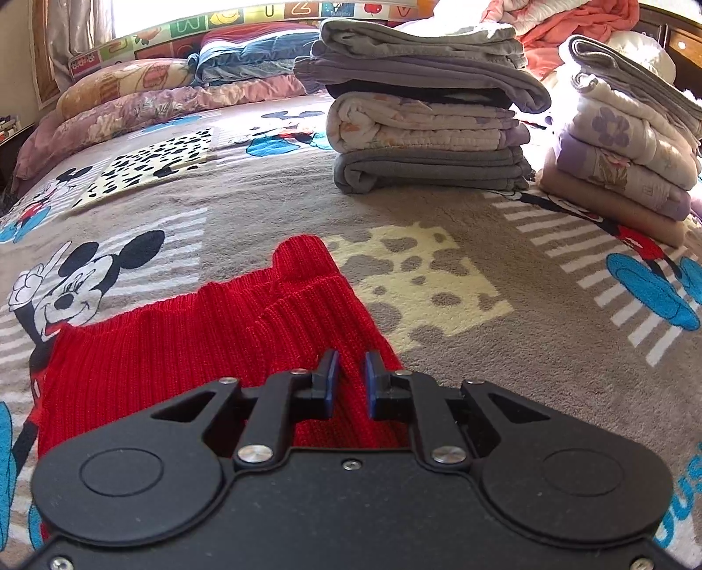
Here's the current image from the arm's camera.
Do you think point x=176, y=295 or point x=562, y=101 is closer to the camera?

point x=176, y=295

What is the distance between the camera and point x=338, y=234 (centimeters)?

about 28.7 centimetres

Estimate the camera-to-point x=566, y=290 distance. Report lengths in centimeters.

about 22.9 centimetres

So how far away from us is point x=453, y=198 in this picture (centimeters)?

about 33.8 centimetres

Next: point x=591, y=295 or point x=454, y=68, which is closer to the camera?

point x=591, y=295

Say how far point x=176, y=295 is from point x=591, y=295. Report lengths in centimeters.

about 33.7 centimetres

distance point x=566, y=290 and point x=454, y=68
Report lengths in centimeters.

about 24.1 centimetres

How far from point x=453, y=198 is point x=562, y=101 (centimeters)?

about 21.4 centimetres

